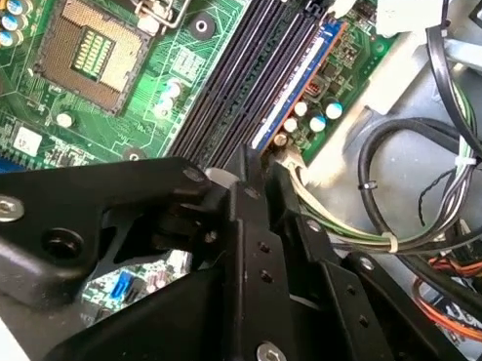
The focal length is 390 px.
[INFO] the processor socket at (92, 52) width, estimated: 43 mm
[INFO] sensor-to-processor socket at (92, 52) distance: 178 mm
